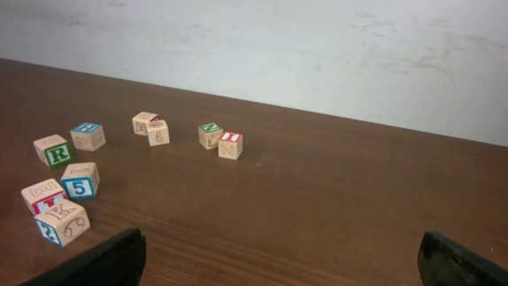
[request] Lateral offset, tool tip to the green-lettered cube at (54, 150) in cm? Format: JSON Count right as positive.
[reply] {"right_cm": -30.8}
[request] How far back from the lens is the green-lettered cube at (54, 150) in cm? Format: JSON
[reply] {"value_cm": 38.4}
